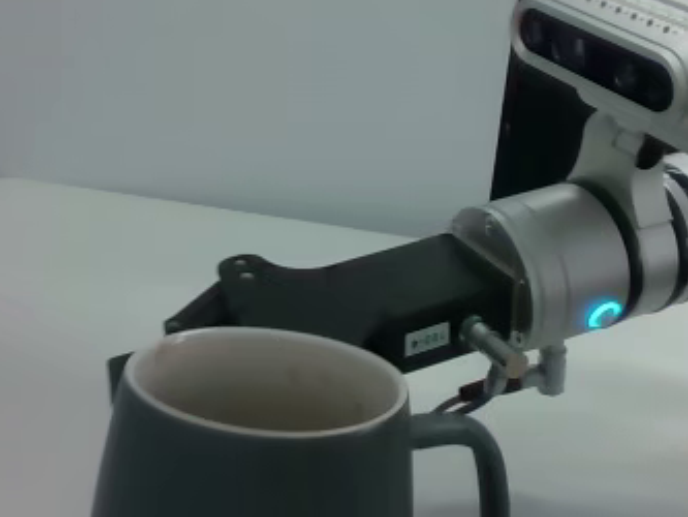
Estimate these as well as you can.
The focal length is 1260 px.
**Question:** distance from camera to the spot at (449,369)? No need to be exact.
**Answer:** ~63 cm.

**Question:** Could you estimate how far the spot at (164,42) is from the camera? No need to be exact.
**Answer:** ~89 cm.

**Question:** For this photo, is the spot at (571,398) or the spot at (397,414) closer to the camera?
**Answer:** The spot at (397,414).

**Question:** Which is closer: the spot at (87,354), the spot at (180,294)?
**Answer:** The spot at (87,354).

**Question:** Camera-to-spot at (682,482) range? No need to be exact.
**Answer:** ~53 cm.

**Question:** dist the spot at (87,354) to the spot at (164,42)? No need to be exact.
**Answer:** ~35 cm.

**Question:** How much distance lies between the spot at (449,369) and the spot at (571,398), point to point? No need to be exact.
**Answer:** ~6 cm.

